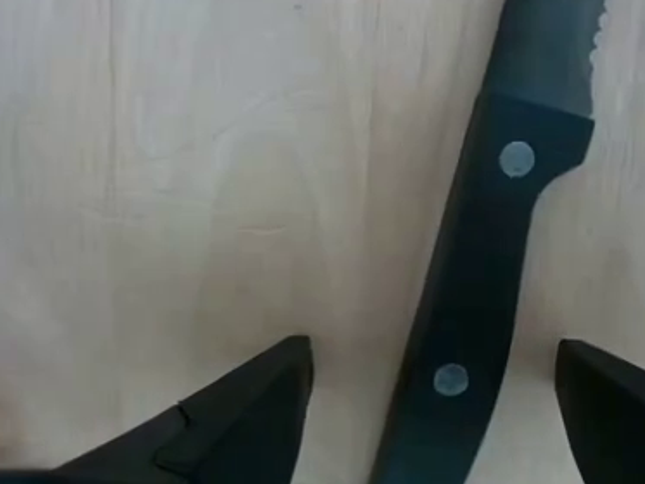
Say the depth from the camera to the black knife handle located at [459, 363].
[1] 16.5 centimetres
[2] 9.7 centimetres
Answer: 2
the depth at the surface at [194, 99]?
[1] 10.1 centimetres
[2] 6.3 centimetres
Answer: 1
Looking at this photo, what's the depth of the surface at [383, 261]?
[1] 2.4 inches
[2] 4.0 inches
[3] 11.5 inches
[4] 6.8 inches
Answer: 2
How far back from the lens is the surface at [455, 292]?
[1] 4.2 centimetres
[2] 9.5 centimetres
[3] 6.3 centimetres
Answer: 2
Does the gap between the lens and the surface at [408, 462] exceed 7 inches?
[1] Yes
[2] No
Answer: 2
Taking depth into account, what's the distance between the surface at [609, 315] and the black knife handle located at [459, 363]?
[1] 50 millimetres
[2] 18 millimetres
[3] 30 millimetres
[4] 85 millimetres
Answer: 3
